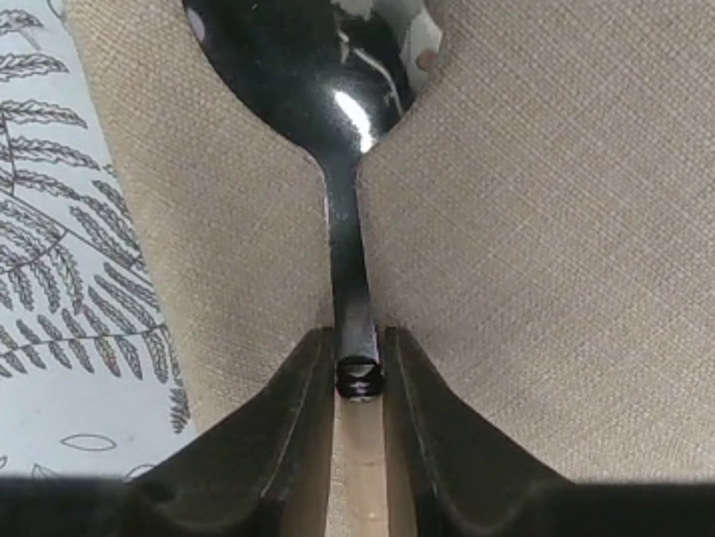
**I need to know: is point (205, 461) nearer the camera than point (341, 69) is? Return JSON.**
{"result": true}

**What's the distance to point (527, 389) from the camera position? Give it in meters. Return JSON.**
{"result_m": 0.154}

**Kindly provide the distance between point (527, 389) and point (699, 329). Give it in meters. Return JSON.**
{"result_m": 0.034}

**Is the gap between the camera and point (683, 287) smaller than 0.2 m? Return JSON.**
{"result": true}

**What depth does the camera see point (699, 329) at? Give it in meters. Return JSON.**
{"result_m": 0.142}

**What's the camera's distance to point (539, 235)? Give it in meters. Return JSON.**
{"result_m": 0.135}

